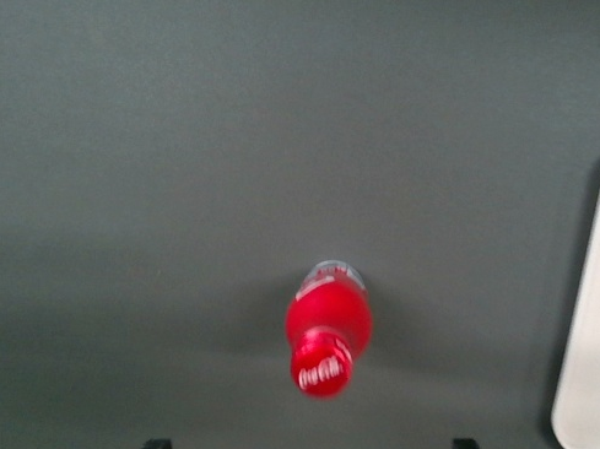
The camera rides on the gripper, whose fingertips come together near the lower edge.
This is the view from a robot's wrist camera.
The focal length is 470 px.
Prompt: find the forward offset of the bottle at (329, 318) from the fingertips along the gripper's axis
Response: Counting only the direction the gripper points, the bottle at (329, 318) is ahead of the jaw tips by 0.106 metres.

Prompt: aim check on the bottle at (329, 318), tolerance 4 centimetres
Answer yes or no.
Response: Yes.

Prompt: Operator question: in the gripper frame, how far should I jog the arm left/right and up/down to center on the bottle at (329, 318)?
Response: To line the gripper up with the bottle at (329, 318) in its own frame, it should move 0.005 metres to the right and 0.022 metres up.

